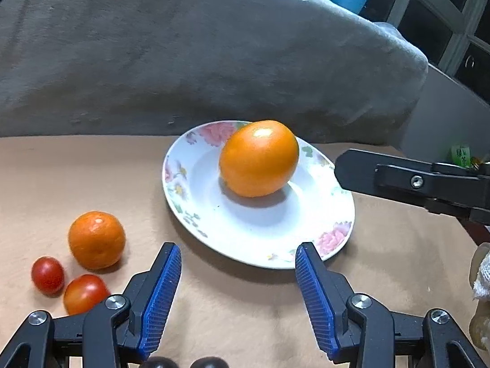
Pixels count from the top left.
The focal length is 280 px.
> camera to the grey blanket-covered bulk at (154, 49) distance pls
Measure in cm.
23 centimetres
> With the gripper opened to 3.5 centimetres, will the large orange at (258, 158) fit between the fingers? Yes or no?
no
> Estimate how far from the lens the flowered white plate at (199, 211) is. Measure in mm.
222 millimetres
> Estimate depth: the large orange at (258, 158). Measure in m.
0.22 metres
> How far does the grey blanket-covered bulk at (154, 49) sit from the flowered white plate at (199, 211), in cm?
16 centimetres
